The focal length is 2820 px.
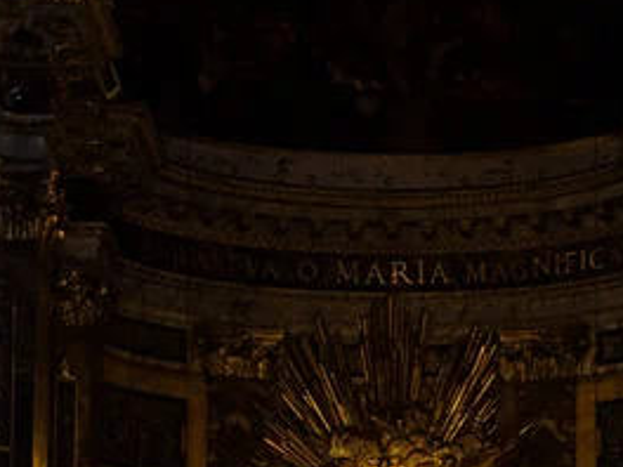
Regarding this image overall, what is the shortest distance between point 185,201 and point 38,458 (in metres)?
5.90

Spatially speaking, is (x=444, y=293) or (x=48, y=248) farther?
(x=444, y=293)

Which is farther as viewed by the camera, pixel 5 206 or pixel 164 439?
pixel 164 439

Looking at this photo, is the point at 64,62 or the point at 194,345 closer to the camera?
the point at 64,62

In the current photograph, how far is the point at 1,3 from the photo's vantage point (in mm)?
23551

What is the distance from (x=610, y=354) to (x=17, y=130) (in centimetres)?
873

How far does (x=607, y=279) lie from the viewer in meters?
30.2

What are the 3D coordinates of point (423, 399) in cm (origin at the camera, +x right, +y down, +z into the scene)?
(122, 181, 3071)

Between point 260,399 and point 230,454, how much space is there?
0.68 m

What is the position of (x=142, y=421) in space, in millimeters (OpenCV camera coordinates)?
(-1770, 1969, 29666)

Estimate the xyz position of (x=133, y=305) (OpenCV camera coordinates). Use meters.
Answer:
(-1.86, 0.75, 29.61)

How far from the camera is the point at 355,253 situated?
31301 millimetres

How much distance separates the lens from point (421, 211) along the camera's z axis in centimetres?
3123

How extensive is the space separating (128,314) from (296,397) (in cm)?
230

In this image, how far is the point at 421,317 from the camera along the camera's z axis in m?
30.9

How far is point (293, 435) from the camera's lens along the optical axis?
30614 millimetres

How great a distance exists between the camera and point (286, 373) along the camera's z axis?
30.8 meters

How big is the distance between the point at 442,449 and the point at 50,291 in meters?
6.15

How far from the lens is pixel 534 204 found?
30678mm

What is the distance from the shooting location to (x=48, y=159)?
24.1 metres

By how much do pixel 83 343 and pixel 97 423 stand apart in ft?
3.25
